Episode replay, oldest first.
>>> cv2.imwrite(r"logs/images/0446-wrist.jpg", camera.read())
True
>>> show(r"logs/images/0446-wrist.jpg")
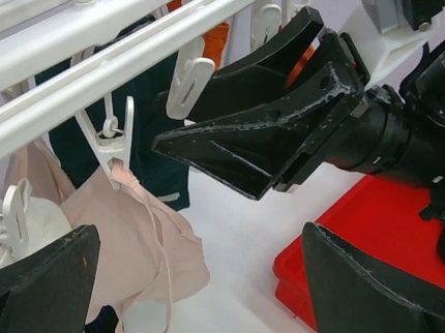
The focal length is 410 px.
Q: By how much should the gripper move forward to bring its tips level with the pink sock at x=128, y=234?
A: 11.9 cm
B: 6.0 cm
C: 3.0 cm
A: B
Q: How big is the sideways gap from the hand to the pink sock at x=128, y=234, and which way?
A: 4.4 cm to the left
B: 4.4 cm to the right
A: A
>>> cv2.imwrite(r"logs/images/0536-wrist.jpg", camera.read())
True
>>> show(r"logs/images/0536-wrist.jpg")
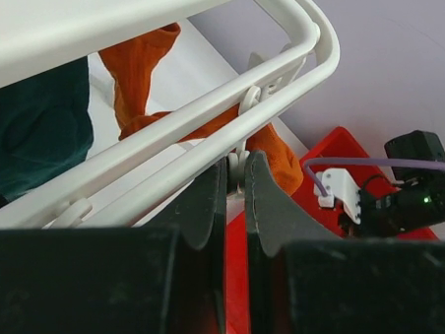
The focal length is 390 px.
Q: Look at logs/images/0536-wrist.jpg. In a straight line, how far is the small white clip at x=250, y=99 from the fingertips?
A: 2.8 cm
